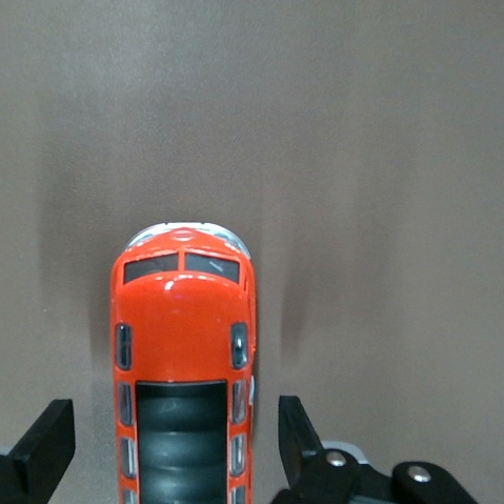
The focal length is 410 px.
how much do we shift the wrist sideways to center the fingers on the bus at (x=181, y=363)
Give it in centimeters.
0.4 cm right
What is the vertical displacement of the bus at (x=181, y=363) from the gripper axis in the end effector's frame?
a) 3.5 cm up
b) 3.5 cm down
a
